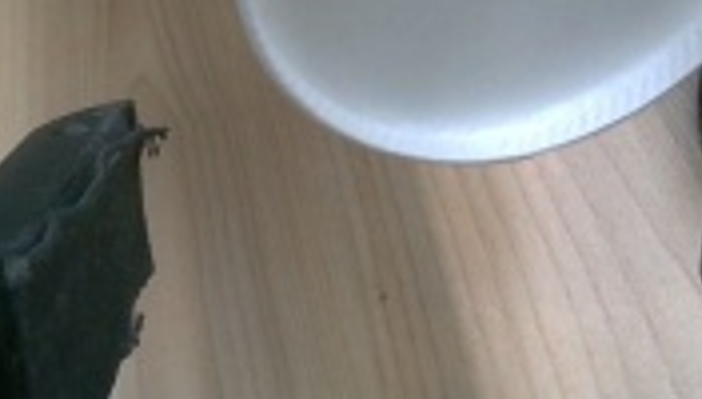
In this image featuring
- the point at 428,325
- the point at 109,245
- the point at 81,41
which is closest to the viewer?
the point at 109,245

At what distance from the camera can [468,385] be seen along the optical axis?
0.675 feet

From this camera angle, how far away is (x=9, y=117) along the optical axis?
0.267m

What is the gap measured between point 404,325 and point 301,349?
26 mm

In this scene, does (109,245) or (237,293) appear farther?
(237,293)

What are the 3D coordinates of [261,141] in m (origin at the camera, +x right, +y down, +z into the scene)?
(-0.025, -0.017, 0.246)

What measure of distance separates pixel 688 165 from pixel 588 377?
6.1cm

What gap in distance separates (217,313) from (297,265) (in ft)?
0.077

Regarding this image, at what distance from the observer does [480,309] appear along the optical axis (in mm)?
213

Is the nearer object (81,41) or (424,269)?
(424,269)

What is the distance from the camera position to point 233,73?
26.0 centimetres

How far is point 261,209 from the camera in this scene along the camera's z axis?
23.6 cm

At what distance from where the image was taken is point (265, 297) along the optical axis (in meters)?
0.225

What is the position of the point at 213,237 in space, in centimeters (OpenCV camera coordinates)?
(-3.7, 1.0, 23.5)

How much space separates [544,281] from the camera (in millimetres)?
214

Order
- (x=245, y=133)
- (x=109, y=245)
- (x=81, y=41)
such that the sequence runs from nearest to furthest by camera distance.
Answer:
(x=109, y=245) < (x=245, y=133) < (x=81, y=41)

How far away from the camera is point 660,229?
8.45 inches

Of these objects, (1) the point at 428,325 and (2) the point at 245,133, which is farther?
(2) the point at 245,133

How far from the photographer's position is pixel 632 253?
213 mm

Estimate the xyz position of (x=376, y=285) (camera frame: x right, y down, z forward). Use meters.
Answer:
(0.007, 0.021, 0.221)

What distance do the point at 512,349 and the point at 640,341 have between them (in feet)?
0.096

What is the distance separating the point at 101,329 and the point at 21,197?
0.048ft

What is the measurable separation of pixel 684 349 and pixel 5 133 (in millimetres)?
199
